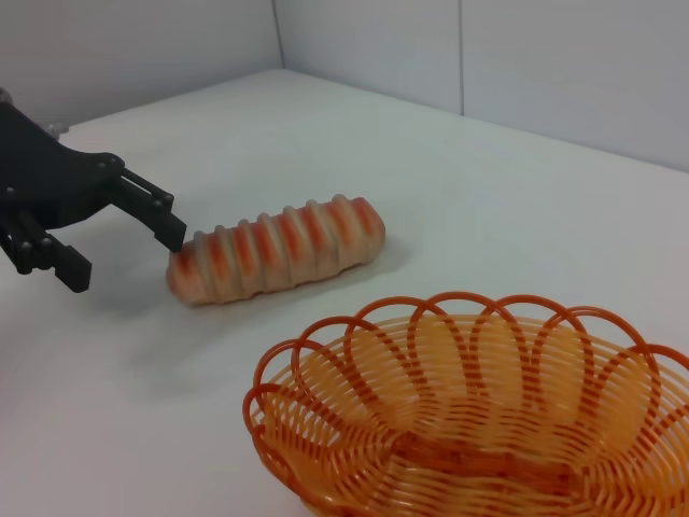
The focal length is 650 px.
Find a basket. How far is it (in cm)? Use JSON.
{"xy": [491, 411], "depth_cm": 29.5}
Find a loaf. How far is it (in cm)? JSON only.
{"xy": [305, 245], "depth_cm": 41.9}
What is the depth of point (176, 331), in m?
0.401
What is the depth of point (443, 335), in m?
0.304
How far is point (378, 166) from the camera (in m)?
0.595
